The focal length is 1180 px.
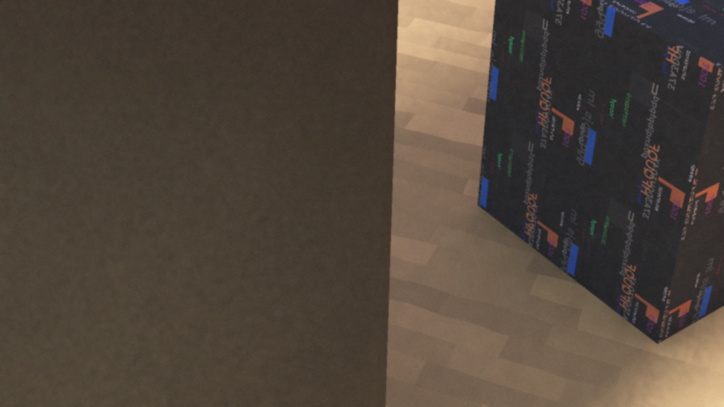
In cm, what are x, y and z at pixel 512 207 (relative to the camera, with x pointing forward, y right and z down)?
(78.7, 10.0, 0.3)

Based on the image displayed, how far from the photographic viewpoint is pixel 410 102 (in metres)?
0.927

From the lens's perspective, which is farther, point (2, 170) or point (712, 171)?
point (712, 171)

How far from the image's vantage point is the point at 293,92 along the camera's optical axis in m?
0.362

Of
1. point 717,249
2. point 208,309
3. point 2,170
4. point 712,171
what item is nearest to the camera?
point 2,170

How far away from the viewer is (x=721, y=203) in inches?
26.37

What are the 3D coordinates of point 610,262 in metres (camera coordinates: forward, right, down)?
(0.722, 0.152, 0.036)

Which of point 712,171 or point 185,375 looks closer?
point 185,375

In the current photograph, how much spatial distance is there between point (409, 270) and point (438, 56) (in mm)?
277

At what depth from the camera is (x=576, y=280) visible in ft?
2.484

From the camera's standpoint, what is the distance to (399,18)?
3.401ft

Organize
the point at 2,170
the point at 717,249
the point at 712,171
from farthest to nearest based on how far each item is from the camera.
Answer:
the point at 717,249 > the point at 712,171 > the point at 2,170

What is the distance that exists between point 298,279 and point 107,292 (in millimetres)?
73

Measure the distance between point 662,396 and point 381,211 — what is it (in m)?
0.327

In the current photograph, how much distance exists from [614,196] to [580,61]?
0.083 m

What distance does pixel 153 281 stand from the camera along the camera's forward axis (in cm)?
37.0

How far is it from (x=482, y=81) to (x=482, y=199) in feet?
0.557

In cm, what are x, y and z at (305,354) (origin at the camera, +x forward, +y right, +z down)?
(43.1, -2.1, 5.5)

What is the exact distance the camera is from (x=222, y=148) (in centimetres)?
35.8

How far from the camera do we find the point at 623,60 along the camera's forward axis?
65.1cm

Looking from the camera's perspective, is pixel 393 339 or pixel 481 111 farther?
pixel 481 111

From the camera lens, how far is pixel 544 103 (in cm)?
72.1

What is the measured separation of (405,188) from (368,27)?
1.554 ft
